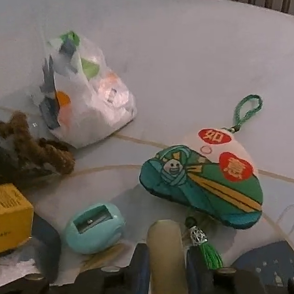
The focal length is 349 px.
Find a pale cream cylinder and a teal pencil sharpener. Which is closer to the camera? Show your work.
Pale cream cylinder: at (168, 269), depth ≈ 13.1 cm
Teal pencil sharpener: at (93, 228), depth ≈ 20.9 cm
Depths: 13.1 < 20.9
Closer to the camera: pale cream cylinder
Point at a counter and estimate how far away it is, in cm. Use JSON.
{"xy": [264, 46], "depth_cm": 37.9}
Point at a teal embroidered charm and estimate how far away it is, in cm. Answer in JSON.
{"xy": [208, 181], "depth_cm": 21.4}
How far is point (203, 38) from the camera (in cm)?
38.7
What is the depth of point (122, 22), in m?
0.414
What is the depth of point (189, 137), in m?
0.235
